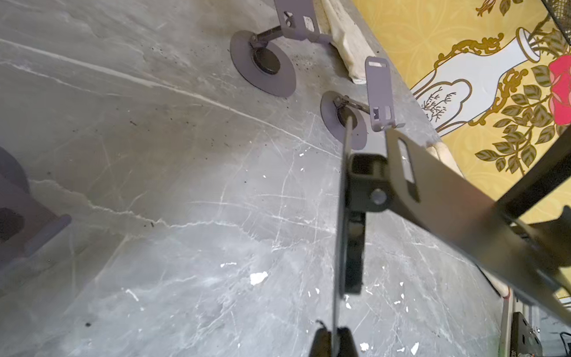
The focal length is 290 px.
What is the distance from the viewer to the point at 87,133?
213 millimetres

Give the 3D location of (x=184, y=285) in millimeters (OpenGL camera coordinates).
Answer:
(-65, -66, -203)

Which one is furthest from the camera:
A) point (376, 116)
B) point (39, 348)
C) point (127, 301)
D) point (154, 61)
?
point (376, 116)

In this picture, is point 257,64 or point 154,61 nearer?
point 154,61

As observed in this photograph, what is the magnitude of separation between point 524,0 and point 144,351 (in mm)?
679

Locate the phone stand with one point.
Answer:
(440, 203)

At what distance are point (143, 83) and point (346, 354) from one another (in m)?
0.24

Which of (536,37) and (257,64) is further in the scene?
(536,37)

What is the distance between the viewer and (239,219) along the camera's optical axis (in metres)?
0.24

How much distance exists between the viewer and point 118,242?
0.20 metres

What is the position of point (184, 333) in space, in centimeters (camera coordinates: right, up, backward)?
(-6.1, -9.1, -19.2)

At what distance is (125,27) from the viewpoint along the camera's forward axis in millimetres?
263

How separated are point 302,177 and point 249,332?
144mm

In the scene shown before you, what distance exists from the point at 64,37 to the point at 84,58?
18mm

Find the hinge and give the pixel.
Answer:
(364, 186)

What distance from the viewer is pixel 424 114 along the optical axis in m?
0.55

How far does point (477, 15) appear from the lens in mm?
499

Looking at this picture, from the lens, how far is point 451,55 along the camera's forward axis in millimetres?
545

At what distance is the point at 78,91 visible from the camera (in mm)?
222
